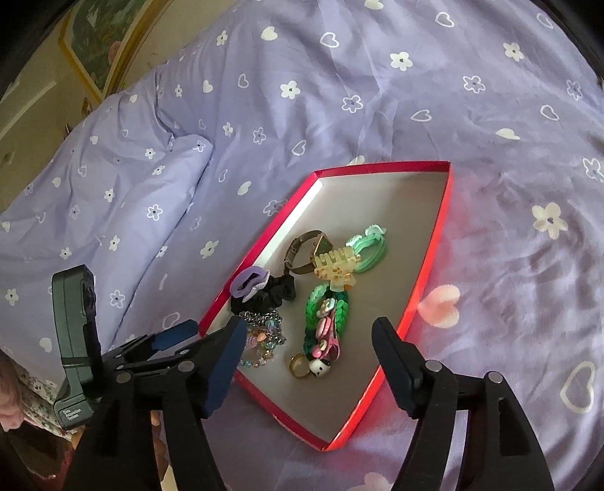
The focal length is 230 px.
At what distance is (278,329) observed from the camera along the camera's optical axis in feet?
0.729

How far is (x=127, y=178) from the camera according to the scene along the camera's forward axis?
577 mm

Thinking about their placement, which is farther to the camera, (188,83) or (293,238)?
(188,83)

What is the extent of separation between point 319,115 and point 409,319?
0.417m

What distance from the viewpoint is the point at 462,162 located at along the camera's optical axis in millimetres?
217

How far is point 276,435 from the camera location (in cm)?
13.4

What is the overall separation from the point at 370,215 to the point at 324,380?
0.184 m

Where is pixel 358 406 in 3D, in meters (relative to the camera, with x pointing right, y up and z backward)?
(0.031, -0.088, -0.116)

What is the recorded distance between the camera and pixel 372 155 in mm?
326

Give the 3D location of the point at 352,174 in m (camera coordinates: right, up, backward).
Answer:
(0.064, 0.121, -0.311)

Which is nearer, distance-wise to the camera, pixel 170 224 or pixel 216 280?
pixel 216 280

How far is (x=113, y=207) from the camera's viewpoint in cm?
53.6

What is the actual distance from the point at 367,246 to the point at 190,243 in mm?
393

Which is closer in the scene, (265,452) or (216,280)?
(265,452)

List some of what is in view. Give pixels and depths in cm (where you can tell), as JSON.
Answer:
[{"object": "folded duvet", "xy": [113, 196], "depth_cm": 53.8}, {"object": "red-rimmed shallow box", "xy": [434, 242], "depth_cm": 16.7}, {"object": "ring", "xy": [300, 365]}]

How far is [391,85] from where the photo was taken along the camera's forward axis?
32.4 cm

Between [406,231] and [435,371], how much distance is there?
0.562ft

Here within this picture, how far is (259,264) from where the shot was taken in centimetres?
30.3
